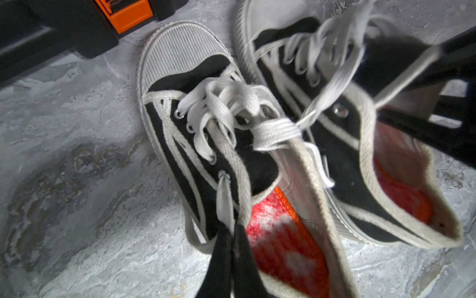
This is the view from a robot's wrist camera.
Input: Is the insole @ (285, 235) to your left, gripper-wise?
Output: no
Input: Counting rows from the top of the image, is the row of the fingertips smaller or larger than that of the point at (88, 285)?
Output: smaller
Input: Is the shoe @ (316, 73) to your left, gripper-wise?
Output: no
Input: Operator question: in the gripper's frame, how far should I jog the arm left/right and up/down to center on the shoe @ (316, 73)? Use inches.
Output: right by 2.4 in and up by 2.9 in
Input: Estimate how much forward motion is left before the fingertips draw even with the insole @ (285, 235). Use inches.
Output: 0.5 in
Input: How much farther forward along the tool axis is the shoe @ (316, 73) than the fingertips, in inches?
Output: 2.8 in
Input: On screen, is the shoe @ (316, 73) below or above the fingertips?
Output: above
